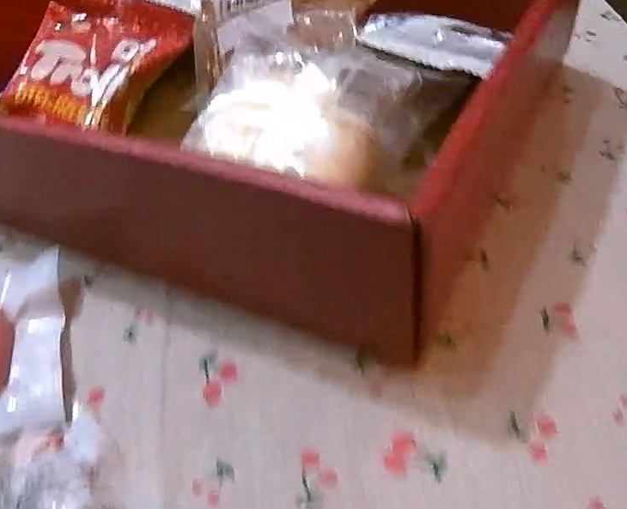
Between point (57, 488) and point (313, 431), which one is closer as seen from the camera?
point (57, 488)

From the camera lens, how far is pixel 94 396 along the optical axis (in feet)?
0.662

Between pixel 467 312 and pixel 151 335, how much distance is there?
107 mm

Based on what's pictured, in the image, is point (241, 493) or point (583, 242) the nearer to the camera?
point (241, 493)

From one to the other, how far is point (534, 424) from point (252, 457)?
3.33 inches

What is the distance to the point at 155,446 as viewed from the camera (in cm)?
18.7

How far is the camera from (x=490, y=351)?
0.636 ft

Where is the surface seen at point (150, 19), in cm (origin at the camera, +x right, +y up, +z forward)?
(-7.0, 10.3, 25.6)

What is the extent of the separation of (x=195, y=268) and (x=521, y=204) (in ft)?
0.395

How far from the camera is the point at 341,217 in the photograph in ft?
0.491

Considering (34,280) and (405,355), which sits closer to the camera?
(405,355)

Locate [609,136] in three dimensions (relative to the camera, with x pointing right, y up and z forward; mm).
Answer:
(124, 56, 254)

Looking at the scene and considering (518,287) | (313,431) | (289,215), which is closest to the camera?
(289,215)

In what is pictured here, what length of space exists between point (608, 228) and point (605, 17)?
0.171 metres

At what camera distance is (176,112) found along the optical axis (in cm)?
28.6

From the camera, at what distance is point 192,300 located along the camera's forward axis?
220mm

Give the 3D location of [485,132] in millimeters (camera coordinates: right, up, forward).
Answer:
(45, 35, 169)

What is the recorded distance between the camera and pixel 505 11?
0.276 metres

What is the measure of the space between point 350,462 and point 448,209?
7.8 centimetres

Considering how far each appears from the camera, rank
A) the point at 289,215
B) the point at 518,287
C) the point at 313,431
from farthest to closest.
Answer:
the point at 518,287 > the point at 313,431 > the point at 289,215

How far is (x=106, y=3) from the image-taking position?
0.259 meters

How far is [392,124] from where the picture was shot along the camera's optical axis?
0.666ft

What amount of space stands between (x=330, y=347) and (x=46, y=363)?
0.321 feet
